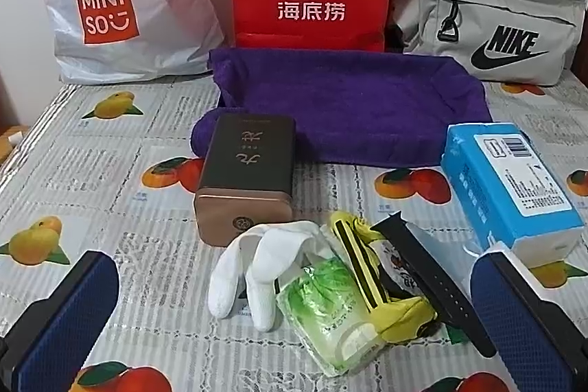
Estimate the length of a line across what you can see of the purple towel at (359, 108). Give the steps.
Physical size ≈ 33.4 cm
Edges: (220, 100), (489, 116)
Size in the image = √((489 - 220)² + (116 - 100)²) = 269 px
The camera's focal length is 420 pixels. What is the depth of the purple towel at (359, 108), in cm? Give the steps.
Depth = focal length · physical size / size in the image = 420 · 33.4 / 269 = 52.1 cm
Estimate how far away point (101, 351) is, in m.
0.27
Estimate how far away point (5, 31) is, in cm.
68.9
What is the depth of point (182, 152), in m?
0.47
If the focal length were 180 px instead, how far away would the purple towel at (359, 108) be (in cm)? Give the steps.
Depth = focal length · physical size / size in the image = 180 · 33.4 / 269 = 22.3 cm
